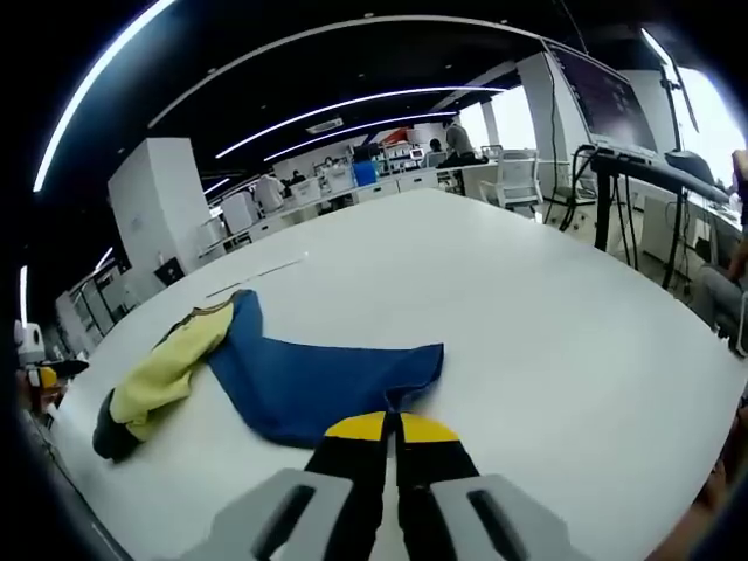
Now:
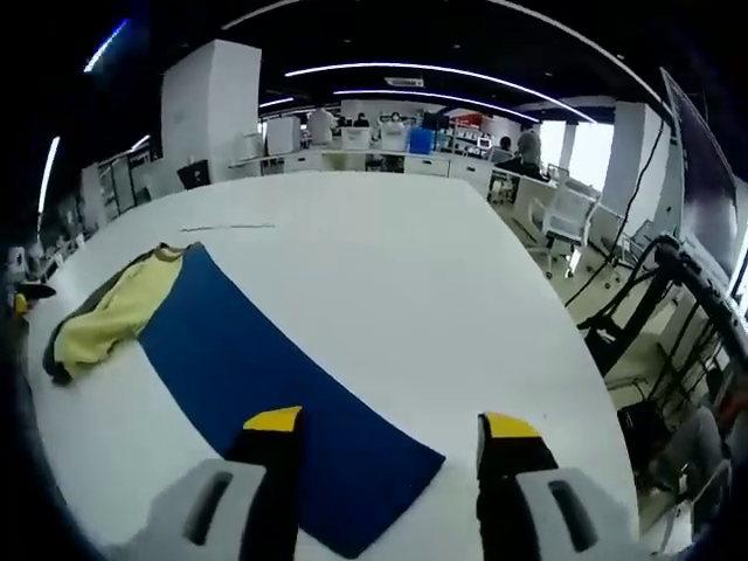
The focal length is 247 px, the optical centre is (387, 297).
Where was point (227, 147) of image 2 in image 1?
[190, 239]
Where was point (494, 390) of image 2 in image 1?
[530, 262]
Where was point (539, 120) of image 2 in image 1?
[456, 112]
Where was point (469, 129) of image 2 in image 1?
[397, 146]
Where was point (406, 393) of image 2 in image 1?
[484, 280]
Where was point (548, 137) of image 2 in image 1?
[470, 123]
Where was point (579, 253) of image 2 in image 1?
[539, 211]
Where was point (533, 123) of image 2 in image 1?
[452, 116]
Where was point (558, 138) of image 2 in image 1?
[479, 120]
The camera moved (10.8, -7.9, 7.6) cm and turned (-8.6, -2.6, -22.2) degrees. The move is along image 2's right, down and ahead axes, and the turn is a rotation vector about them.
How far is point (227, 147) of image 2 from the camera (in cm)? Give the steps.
In image 1: (190, 239)
Lens distortion: too large to triangulate
Estimated depth ≈ 211.7 cm
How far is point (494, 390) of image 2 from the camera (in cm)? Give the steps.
In image 1: (530, 262)
Lens distortion: too large to triangulate
Estimated depth ≈ 16.6 cm
